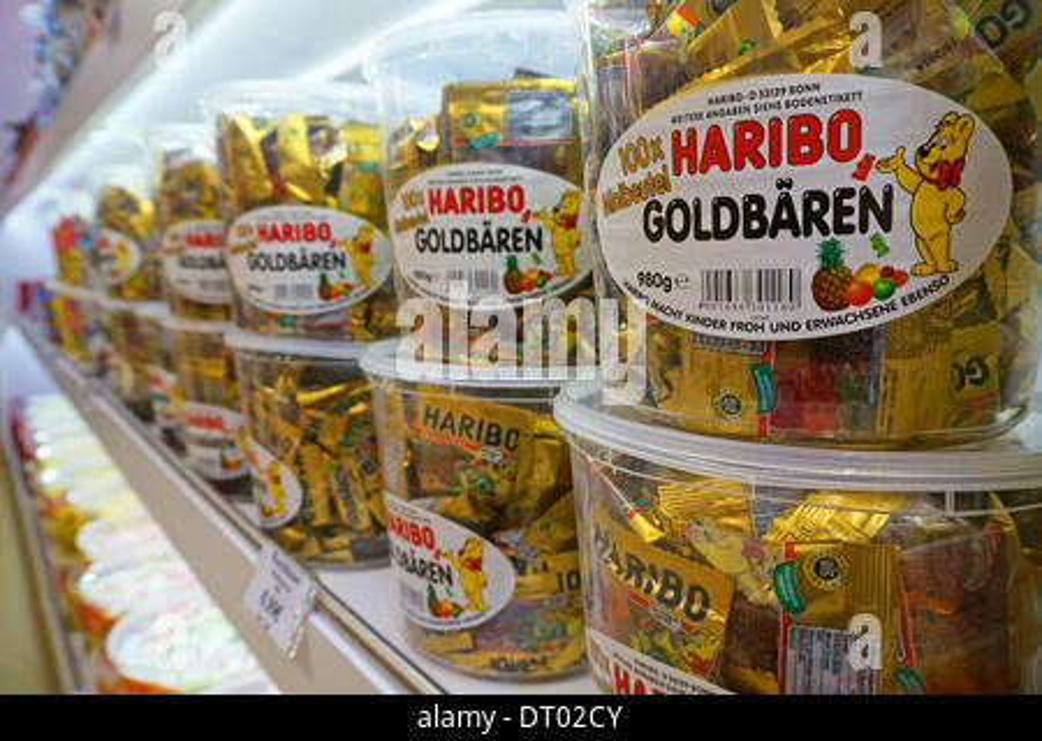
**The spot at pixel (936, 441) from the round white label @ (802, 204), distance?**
4.4 inches.

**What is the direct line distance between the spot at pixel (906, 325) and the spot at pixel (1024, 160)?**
3.1 inches.

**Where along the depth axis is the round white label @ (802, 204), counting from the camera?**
15.9 inches.

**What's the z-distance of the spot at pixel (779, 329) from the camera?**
16.3 inches.

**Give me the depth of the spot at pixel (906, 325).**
16.0 inches.

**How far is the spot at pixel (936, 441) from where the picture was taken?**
16.7 inches.

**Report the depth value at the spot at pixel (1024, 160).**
16.0 inches.

